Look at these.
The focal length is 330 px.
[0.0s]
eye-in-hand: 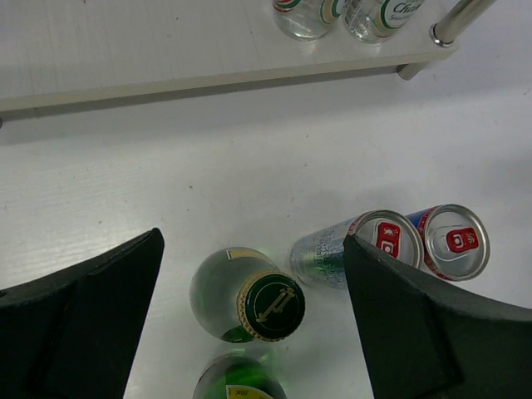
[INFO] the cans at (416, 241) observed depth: 21.0 centimetres
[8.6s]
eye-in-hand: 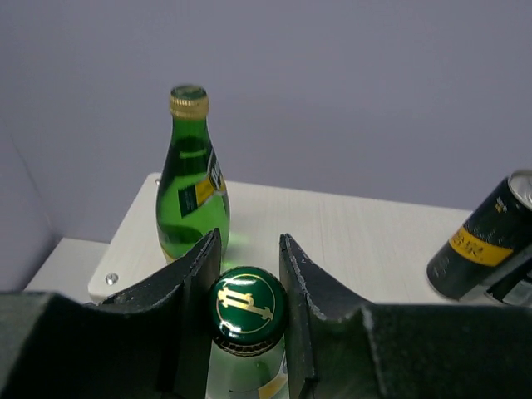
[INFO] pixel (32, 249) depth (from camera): 70.9 centimetres
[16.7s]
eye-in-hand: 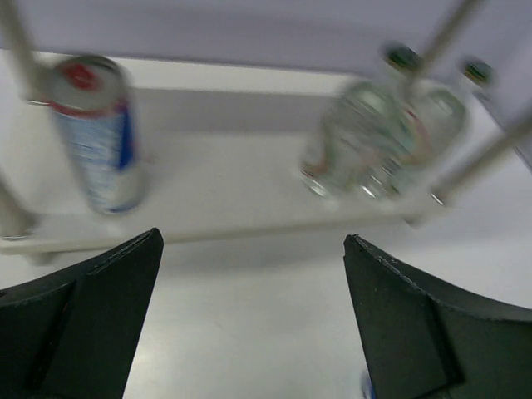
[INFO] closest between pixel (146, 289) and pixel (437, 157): Pixel (146, 289)
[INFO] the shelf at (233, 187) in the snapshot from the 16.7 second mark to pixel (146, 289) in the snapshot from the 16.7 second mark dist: 22.1 centimetres
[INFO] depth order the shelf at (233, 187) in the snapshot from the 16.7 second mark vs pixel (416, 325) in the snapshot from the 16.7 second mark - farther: The shelf at (233, 187) in the snapshot from the 16.7 second mark
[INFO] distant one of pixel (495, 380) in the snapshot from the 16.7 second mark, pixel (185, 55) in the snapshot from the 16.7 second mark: Pixel (185, 55) in the snapshot from the 16.7 second mark
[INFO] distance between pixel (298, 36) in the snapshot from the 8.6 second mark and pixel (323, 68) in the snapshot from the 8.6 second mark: 5.9 centimetres
